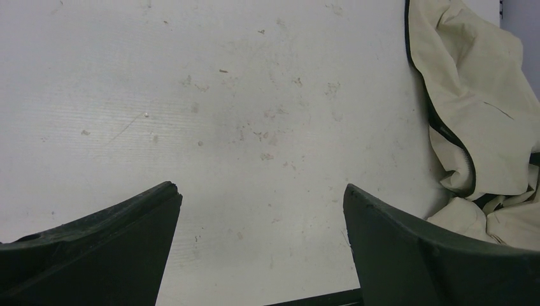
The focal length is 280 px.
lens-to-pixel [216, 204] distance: 15 in.
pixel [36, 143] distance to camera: 12 in.
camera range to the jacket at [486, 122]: 20 in.
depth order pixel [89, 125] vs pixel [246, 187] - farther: Pixel [246, 187].
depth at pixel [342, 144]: 19 in.
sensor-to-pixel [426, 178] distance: 22 in.
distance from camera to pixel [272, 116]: 17 in.
